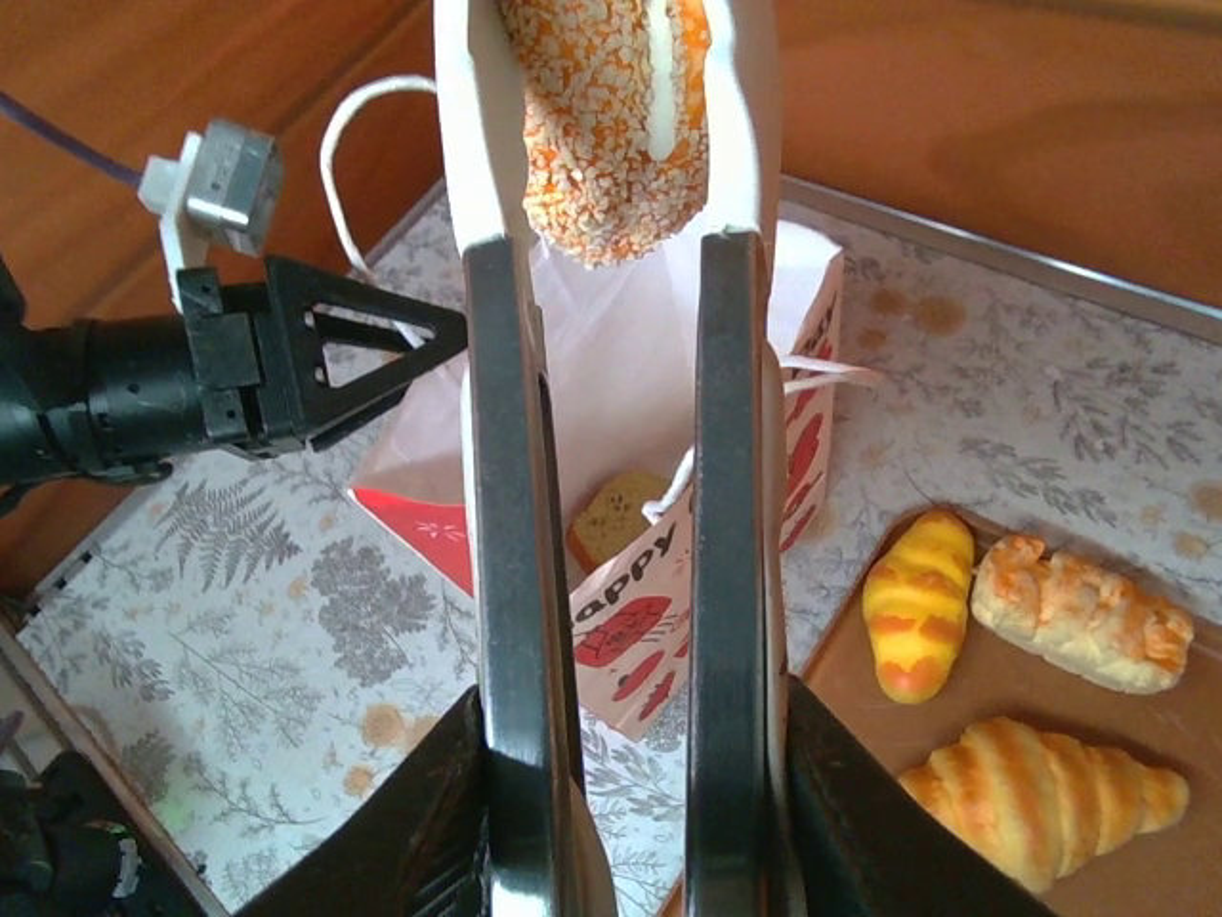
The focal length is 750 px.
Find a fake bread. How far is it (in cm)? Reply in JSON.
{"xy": [1072, 612], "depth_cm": 41.5}
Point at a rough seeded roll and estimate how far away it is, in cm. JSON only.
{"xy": [613, 67], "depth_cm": 11.3}
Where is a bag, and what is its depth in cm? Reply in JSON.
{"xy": [617, 323], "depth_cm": 40.9}
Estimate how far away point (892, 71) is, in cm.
56.9
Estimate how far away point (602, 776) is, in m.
0.47
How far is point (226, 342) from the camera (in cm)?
27.0
